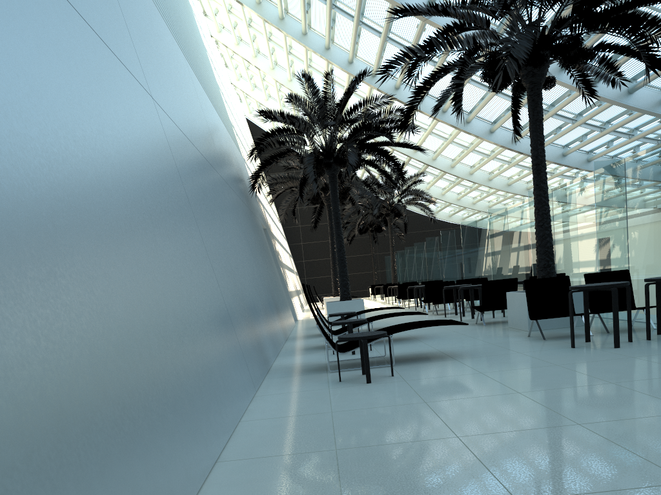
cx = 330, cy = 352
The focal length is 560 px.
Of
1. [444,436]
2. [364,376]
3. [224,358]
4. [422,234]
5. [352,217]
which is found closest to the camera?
[444,436]

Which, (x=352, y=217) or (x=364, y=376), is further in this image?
(x=352, y=217)

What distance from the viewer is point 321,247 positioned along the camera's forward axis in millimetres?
39601

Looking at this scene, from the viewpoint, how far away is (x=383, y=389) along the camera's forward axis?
5670mm

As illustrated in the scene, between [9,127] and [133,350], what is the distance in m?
1.13

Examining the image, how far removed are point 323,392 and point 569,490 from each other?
3.35 m

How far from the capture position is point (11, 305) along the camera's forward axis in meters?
1.91

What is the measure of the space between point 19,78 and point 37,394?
165 cm

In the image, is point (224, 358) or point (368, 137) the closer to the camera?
point (224, 358)

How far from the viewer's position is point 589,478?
283 cm

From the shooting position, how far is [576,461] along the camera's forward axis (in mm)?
3093

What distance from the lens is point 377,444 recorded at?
149 inches

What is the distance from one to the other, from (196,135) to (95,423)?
725 cm

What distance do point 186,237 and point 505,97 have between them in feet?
52.4

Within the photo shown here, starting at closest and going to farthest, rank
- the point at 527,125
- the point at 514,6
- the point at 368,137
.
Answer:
the point at 514,6, the point at 368,137, the point at 527,125

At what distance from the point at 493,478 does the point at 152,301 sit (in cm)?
227

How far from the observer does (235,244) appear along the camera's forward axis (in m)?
8.86

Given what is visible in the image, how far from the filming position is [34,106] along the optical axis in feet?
8.80

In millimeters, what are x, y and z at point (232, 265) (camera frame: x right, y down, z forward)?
(-1339, -1191, 7708)

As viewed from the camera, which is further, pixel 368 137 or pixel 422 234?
pixel 422 234

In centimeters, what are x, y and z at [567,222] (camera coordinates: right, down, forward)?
(478, -262, 1136)

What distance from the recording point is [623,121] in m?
16.7

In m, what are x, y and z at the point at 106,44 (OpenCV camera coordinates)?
(-1.83, -2.51, 4.59)
